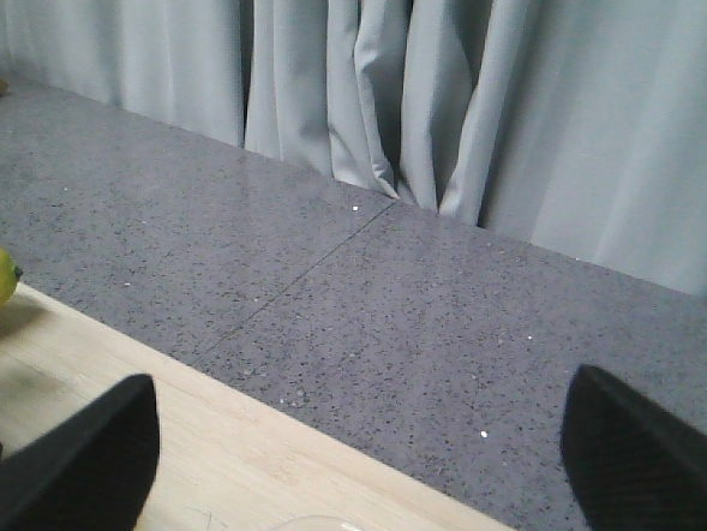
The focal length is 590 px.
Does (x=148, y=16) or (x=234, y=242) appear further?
(x=148, y=16)

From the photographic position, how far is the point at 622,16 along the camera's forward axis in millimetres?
466

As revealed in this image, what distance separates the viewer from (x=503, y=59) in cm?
48.9

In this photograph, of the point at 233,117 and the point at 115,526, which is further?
the point at 233,117

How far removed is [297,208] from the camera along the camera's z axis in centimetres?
56.6

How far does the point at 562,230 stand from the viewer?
560 millimetres

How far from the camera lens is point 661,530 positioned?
0.084 metres

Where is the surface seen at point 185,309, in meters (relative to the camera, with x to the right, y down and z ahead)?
(-0.117, 0.030, 0.416)

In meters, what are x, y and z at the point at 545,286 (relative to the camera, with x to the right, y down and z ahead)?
(0.162, 0.018, 0.493)

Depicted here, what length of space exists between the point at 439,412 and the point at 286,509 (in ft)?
0.400

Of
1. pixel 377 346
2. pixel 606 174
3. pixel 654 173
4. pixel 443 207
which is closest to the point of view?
pixel 377 346

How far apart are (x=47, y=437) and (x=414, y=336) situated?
339 mm

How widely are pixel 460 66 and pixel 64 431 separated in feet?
1.607

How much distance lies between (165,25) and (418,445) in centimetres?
55.4

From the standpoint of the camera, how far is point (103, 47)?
2.363 ft

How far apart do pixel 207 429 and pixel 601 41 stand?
427 mm

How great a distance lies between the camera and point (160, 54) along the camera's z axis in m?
0.688

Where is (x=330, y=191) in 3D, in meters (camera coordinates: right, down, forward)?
(-0.024, -0.076, 0.606)

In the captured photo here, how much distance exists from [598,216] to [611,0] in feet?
0.591

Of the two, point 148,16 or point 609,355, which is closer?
point 609,355

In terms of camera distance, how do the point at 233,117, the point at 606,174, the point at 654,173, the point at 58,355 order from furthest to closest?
the point at 233,117
the point at 606,174
the point at 654,173
the point at 58,355

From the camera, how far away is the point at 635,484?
0.091 metres

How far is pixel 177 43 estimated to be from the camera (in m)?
0.661
